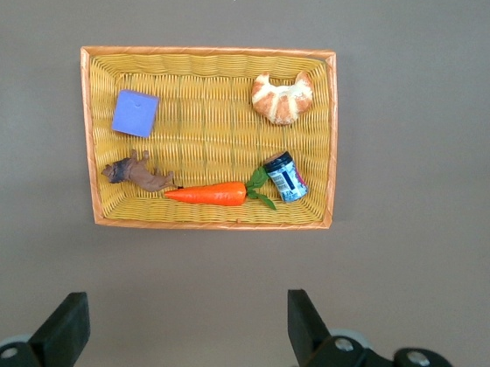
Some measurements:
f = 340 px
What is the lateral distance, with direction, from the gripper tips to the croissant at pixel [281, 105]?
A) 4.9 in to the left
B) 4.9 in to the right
B

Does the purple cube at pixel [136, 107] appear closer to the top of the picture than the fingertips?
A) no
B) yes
B

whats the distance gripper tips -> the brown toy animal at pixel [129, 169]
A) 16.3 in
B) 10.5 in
A

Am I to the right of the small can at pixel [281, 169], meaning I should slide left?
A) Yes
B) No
B

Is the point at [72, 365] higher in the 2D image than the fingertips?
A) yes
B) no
B

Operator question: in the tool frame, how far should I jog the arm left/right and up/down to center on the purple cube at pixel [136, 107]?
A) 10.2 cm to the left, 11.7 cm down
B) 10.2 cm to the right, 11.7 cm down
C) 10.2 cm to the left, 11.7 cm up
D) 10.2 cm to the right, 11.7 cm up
C

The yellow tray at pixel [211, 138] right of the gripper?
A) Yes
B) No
A

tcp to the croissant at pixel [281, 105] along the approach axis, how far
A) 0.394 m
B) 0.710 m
A

